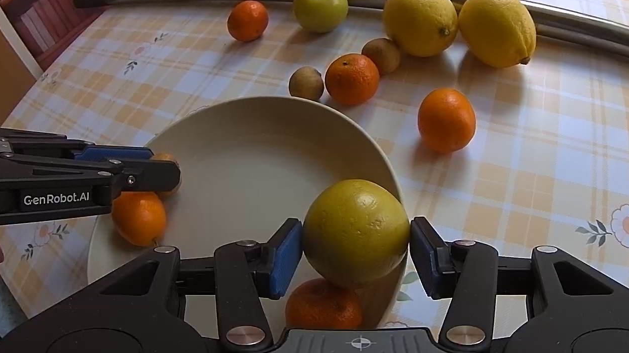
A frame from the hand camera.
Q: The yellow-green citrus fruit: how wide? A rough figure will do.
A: 4 cm
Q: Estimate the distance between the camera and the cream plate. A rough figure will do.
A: 25 cm
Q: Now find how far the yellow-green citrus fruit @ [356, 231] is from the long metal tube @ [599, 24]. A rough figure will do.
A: 27 cm
